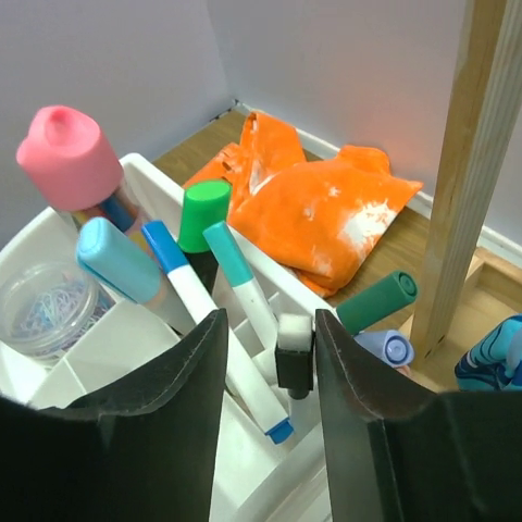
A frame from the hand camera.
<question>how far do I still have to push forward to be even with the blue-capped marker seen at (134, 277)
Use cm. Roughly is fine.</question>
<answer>3 cm</answer>
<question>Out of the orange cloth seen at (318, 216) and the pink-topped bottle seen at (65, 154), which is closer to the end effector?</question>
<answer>the pink-topped bottle</answer>
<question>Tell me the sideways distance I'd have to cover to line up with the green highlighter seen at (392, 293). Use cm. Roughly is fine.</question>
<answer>right by 4 cm</answer>
